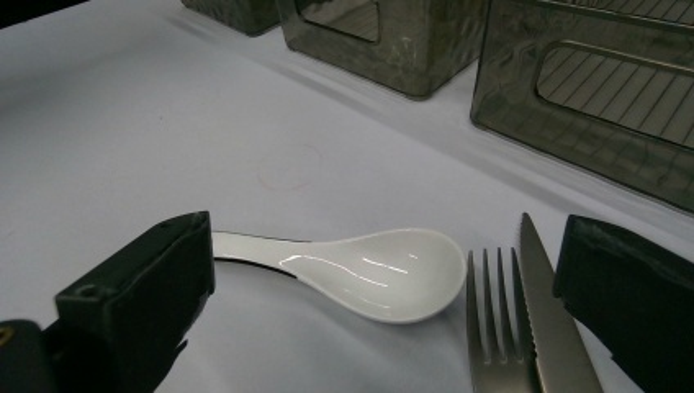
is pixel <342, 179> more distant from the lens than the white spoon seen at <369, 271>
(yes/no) Yes
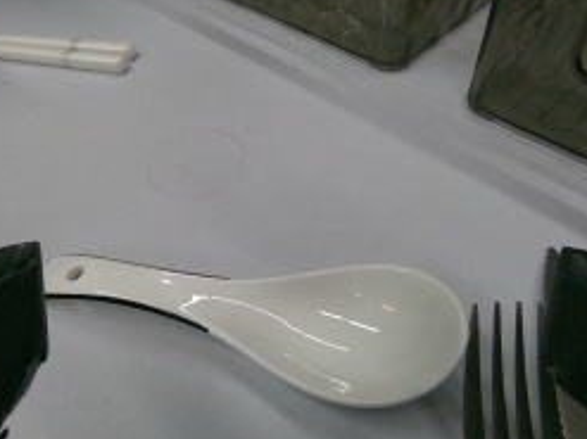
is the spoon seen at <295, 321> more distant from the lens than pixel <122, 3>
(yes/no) No
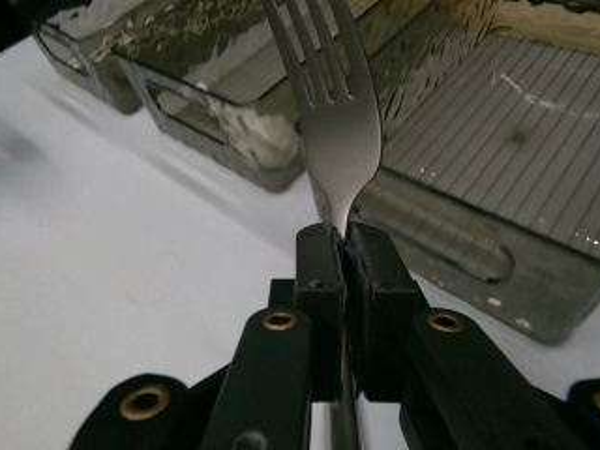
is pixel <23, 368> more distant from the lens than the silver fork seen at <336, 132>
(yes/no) Yes
